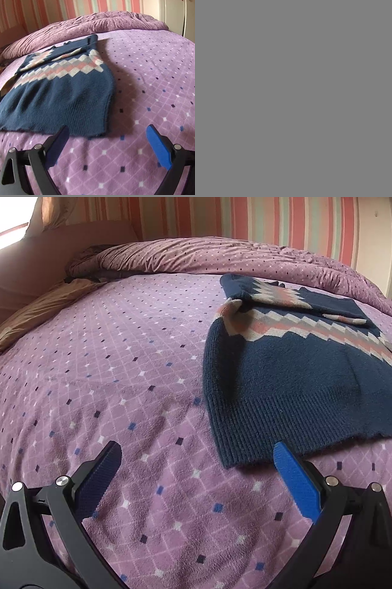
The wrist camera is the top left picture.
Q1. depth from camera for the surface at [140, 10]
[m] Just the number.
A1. 1.131

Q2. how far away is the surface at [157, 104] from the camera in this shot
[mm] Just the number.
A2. 176

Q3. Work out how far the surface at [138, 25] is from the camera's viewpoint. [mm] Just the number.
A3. 644

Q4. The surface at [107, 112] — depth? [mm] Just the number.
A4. 171

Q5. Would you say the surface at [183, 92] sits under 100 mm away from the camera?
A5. No.

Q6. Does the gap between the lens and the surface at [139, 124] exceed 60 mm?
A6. Yes.

